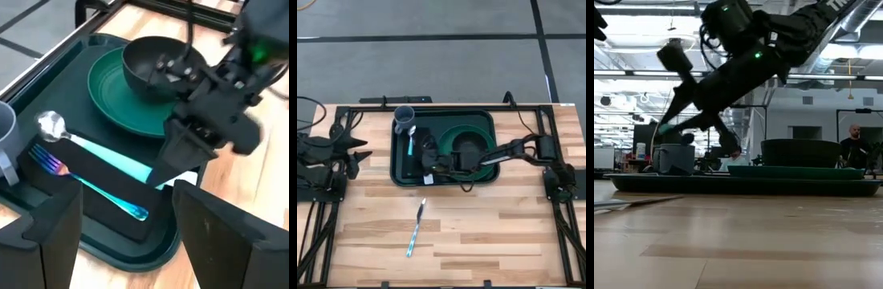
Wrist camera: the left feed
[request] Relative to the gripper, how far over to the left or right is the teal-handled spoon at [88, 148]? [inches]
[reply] left: 1.7
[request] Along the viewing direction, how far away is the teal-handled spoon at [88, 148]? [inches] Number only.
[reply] 17.4
